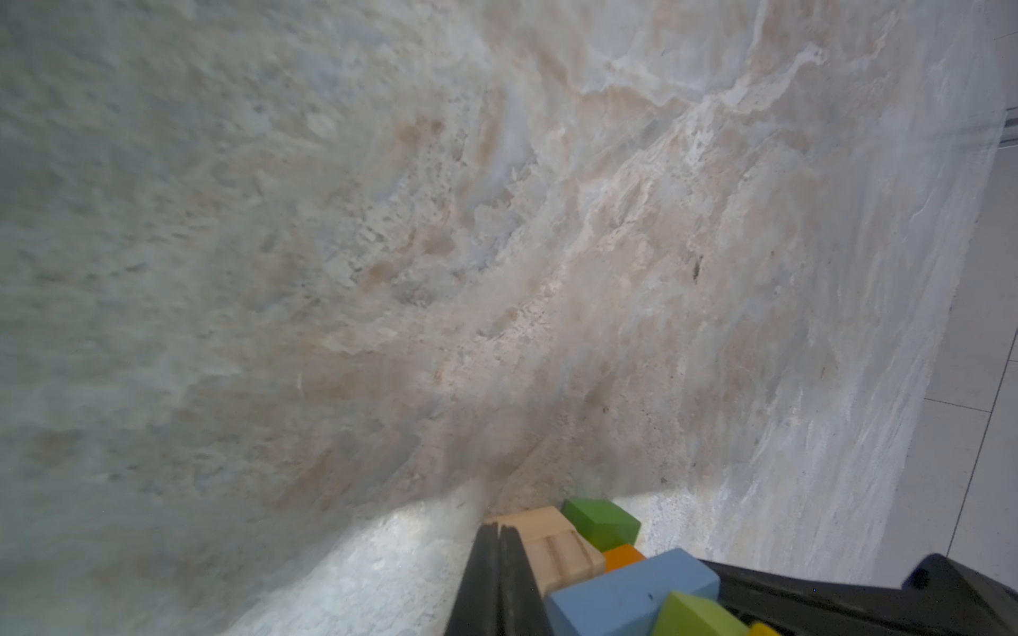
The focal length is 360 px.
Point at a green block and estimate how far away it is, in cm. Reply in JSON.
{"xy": [602, 522], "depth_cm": 12.9}
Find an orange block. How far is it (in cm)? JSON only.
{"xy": [627, 553], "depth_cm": 12.6}
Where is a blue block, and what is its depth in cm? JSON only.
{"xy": [610, 606], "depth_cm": 9.2}
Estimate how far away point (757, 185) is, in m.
0.170
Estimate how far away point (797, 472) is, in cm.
25.9
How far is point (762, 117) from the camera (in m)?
0.162
